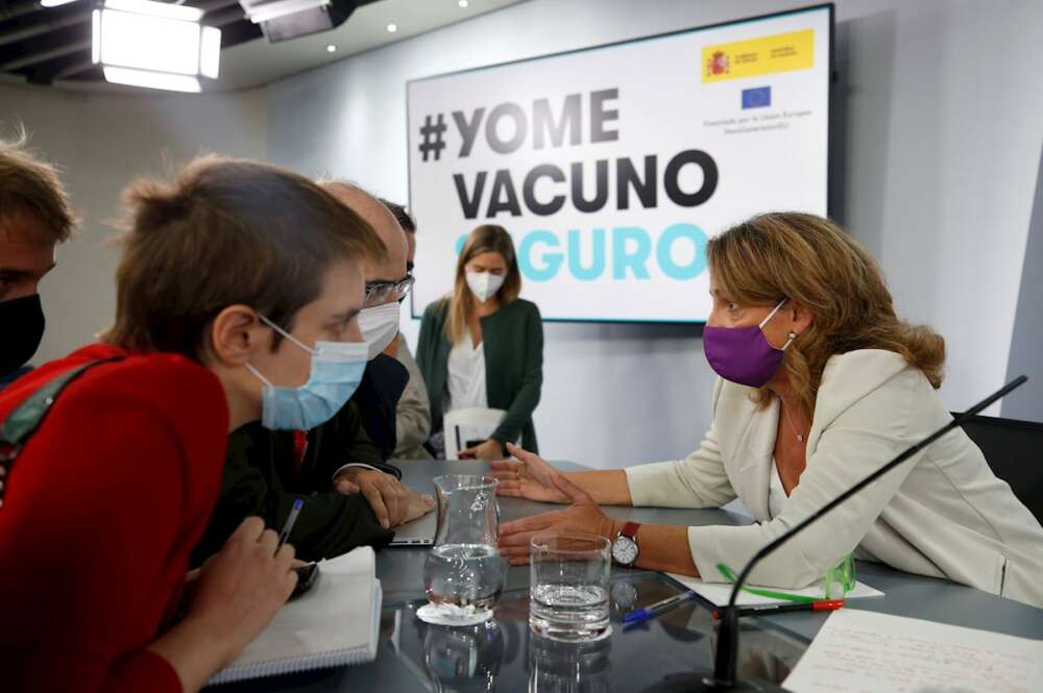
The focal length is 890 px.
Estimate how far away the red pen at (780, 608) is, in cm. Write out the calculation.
Edges: (712, 612), (844, 605)
True span parallel to the image plane ≈ 18.8 cm
Span in the image = √((844 - 712)² + (612 - 605)²) = 132 px
Depth = focal length × true span / span in the image = 890 × 18.8 / 132 = 126.8 cm
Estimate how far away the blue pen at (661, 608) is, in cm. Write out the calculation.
Edges: (621, 623), (692, 593)
True span parallel to the image plane ≈ 11.0 cm
Span in the image = √((692 - 621)² + (623 - 593)²) = 77 px
Depth = focal length × true span / span in the image = 890 × 11.0 / 77 = 127.1 cm
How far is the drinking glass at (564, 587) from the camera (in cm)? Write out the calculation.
Edges: (569, 534), (570, 641)
True span parallel to the image plane ≈ 14.1 cm
Span in the image = √((570 - 569)² + (641 - 534)²) = 107 px
Depth = focal length × true span / span in the image = 890 × 14.1 / 107 = 117.3 cm
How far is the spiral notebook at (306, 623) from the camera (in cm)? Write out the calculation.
Edges: (210, 680), (376, 655)
True span parallel to the image plane ≈ 20.1 cm
Span in the image = √((376 - 210)² + (680 - 655)²) = 168 px
Depth = focal length × true span / span in the image = 890 × 20.1 / 168 = 106.5 cm
